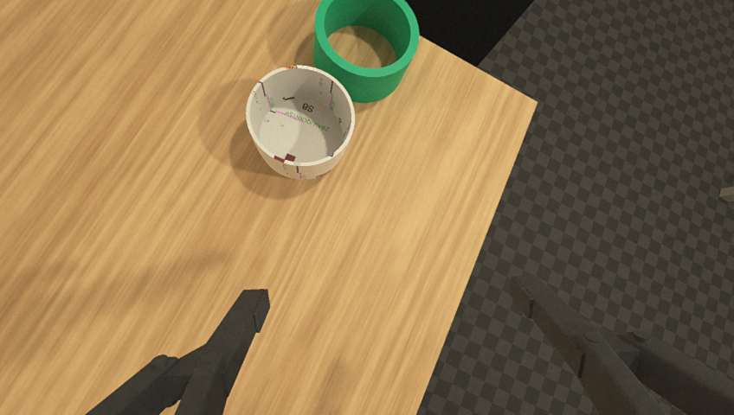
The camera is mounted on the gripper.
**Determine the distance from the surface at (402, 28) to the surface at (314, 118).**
Around 12 cm

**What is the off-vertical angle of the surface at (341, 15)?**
Around 0 deg

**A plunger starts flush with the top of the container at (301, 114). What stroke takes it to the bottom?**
Around 5 cm

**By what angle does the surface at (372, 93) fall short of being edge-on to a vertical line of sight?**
Around 0 deg

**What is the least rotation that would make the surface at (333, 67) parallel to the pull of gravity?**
Around 1 deg

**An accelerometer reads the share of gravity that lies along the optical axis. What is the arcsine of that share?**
Around 76 deg

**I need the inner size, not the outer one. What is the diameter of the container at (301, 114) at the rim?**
Around 8 cm

